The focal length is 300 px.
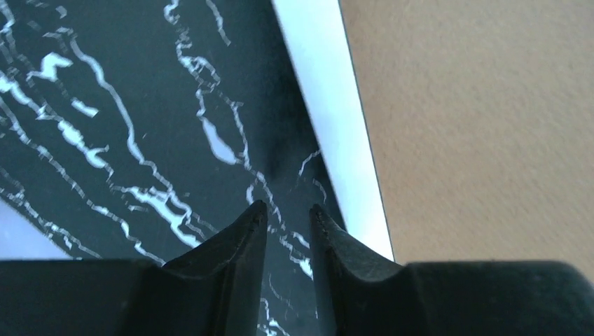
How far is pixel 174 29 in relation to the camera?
0.117 metres

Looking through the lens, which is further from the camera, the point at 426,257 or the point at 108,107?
the point at 426,257

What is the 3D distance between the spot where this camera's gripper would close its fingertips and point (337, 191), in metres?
0.028

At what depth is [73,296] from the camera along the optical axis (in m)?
0.031

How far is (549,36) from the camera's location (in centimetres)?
10.9

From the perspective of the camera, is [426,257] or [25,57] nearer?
[25,57]

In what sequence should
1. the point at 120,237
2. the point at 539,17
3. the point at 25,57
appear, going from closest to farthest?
the point at 539,17, the point at 25,57, the point at 120,237

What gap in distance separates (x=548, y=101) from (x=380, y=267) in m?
0.111

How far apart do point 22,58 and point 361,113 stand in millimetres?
147

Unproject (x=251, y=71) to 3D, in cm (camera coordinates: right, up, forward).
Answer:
(-1.6, 4.1, 12.5)

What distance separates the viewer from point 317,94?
128mm

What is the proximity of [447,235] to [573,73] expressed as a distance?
9.5cm

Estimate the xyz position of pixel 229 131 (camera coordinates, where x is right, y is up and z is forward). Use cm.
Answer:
(-2.9, 1.9, 14.2)

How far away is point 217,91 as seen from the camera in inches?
5.13

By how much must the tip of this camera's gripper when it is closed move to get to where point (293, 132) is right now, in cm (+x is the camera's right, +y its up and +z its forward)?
(0.3, 3.5, -0.9)

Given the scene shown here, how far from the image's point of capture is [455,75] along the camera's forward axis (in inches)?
4.69

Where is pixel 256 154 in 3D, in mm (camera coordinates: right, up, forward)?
(-17, 8, 148)

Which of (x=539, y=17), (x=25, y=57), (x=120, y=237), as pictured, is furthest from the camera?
(x=120, y=237)

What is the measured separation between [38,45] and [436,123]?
17.1 cm

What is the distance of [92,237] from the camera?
0.195 m

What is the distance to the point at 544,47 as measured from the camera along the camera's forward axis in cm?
11.1

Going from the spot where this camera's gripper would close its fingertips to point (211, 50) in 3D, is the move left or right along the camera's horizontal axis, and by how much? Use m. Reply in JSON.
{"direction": "left", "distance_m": 0.030}

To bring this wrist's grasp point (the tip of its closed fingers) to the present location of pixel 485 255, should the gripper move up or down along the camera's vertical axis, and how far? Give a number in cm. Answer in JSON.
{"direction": "down", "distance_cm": 3.2}

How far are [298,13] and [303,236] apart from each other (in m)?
0.119

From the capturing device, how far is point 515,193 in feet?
0.491

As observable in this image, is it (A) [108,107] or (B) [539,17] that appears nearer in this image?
(B) [539,17]

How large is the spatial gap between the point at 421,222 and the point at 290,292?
10.5cm
